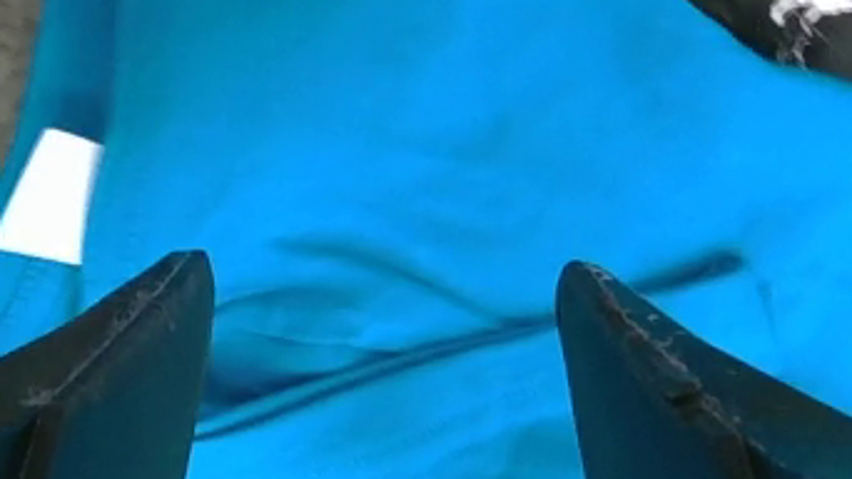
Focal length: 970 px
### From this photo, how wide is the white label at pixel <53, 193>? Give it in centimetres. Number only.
1.4

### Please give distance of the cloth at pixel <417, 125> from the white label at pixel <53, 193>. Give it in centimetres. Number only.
7.5

